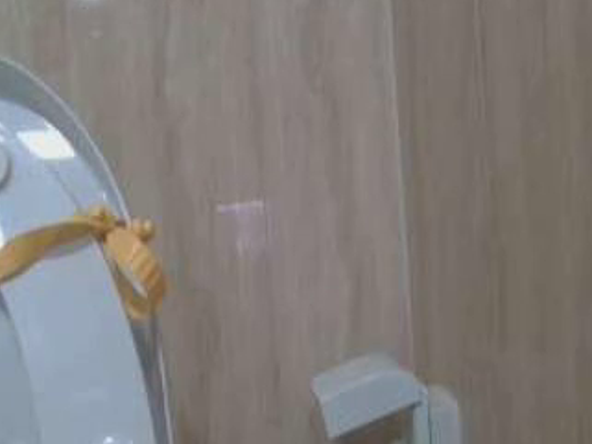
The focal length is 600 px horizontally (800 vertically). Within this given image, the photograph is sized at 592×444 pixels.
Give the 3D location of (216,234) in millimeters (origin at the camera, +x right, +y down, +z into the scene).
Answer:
(-97, 13, 729)

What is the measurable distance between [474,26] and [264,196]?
277 millimetres

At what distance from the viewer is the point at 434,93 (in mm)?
717

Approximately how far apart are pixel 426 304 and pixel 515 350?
0.171m

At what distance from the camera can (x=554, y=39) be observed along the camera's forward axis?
1.567 ft

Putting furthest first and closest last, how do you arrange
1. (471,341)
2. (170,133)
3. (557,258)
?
(170,133) → (471,341) → (557,258)

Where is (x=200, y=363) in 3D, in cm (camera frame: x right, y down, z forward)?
(-11.6, 12.9, 70.9)

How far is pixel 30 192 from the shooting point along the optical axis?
1.404 feet

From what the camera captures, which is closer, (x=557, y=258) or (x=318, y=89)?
(x=557, y=258)

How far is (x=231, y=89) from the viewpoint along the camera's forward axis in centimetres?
75.0

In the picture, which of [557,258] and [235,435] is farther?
[235,435]

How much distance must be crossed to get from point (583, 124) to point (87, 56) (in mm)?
559

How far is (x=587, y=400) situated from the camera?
17.79 inches

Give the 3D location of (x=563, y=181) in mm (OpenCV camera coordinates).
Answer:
(209, -23, 474)

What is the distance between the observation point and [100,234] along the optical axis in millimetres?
417

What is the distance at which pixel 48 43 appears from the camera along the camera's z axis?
74.0 centimetres

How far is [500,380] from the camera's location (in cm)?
59.6

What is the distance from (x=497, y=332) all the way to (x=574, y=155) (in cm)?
19.2

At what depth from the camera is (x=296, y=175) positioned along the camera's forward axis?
2.440 feet

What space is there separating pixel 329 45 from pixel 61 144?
401 mm

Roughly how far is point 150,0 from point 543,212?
50.0cm

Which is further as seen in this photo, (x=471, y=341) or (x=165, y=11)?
(x=165, y=11)

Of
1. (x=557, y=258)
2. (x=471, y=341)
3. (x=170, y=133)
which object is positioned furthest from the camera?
(x=170, y=133)
